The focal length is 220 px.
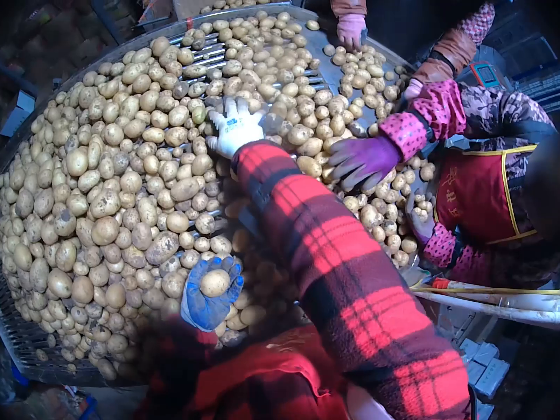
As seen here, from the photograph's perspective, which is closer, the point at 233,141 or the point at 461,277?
the point at 233,141

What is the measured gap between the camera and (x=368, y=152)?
41.0 centimetres

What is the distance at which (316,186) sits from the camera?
272 mm

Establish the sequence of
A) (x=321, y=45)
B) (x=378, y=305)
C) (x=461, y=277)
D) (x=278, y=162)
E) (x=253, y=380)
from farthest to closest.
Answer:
(x=321, y=45)
(x=461, y=277)
(x=278, y=162)
(x=253, y=380)
(x=378, y=305)

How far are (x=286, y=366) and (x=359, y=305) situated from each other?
10.1 cm

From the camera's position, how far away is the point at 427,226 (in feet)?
1.607

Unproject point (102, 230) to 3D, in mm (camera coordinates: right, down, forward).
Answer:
(-331, 32, 300)

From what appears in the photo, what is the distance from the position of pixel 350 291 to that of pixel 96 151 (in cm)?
53.9

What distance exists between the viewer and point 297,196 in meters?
0.260

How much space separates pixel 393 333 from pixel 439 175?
67.2 centimetres

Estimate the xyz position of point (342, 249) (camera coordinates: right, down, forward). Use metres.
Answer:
(0.062, 0.038, 0.203)

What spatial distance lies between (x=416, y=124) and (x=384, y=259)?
0.356 meters

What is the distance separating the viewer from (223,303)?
37.2cm

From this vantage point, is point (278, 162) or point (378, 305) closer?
point (378, 305)

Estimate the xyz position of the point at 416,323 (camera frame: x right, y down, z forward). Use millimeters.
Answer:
(121, 96, 140)

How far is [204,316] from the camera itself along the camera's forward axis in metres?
0.330

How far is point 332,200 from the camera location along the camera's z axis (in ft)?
0.822

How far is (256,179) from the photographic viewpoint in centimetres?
30.4

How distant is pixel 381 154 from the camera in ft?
1.328

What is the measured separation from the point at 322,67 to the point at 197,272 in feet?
2.210

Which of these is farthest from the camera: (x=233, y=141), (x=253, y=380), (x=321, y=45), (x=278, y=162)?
(x=321, y=45)

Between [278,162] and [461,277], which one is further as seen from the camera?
[461,277]

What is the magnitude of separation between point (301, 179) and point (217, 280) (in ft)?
0.728
